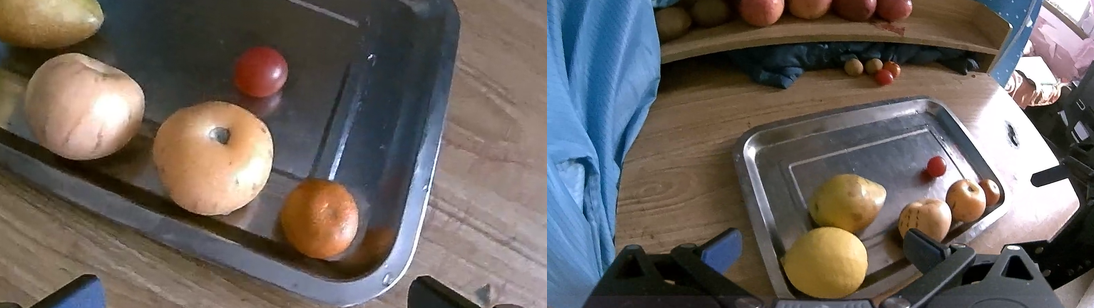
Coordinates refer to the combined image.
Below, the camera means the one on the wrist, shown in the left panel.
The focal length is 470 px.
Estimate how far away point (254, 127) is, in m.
0.189
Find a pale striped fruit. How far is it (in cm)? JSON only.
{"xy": [82, 107], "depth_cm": 17.5}
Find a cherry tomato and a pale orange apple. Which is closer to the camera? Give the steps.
Cherry tomato: at (259, 70), depth ≈ 21.8 cm
Pale orange apple: at (214, 157), depth ≈ 17.9 cm
Compare the depths: 17.9 < 21.8
Closer: pale orange apple
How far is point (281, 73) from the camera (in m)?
0.221
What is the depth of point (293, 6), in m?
0.254
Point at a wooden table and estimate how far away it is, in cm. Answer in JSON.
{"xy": [533, 125], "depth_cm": 24.6}
